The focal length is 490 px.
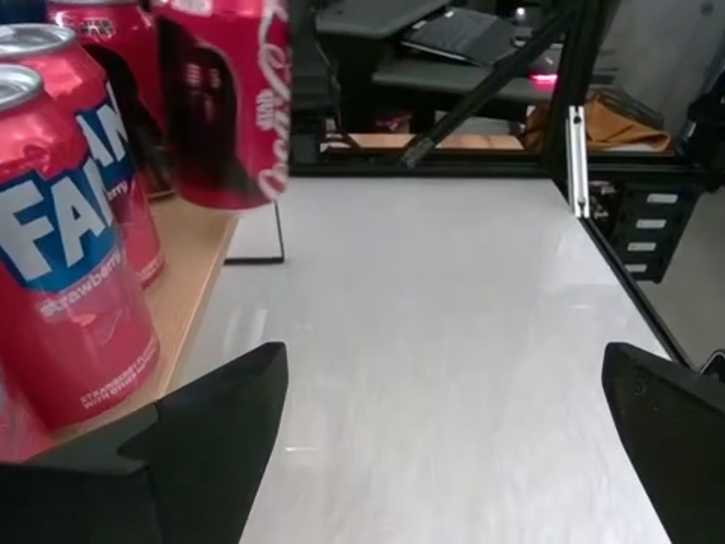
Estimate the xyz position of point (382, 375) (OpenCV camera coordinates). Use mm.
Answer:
(18, 86, 409)

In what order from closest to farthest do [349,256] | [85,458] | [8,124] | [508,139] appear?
[85,458], [8,124], [349,256], [508,139]

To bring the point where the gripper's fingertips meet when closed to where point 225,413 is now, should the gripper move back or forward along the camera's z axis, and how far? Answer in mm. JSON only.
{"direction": "back", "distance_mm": 30}

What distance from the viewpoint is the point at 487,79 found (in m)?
0.635

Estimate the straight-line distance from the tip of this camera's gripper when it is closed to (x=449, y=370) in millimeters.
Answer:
315

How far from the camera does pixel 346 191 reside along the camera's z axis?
67.0 cm

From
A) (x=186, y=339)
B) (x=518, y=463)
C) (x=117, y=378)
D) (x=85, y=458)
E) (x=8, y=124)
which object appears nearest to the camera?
(x=85, y=458)

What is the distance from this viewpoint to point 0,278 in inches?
5.83

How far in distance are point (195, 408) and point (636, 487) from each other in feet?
1.154

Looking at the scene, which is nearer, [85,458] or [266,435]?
[85,458]

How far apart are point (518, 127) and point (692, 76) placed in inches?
90.15

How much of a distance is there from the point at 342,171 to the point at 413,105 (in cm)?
33.0

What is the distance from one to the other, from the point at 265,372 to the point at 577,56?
2.175 feet

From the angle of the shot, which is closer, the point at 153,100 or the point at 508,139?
the point at 153,100

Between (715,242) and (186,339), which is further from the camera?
(715,242)

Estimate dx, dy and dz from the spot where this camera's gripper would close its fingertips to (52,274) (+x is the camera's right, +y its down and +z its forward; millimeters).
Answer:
(-113, -19, 48)

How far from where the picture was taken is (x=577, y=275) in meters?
0.515

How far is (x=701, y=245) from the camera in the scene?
2016mm

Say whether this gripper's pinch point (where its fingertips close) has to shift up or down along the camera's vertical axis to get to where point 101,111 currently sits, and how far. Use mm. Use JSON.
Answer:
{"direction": "up", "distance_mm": 87}

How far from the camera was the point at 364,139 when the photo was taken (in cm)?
81.3

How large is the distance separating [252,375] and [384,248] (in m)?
0.476

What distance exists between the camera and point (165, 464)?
0.063m

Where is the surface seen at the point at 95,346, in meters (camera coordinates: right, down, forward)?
(-0.093, 0.026, 0.177)

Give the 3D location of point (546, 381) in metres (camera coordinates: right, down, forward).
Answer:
(0.154, 0.092, 0.399)

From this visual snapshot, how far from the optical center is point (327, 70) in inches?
24.40

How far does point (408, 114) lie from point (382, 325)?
62.5 centimetres

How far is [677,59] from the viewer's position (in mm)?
2449
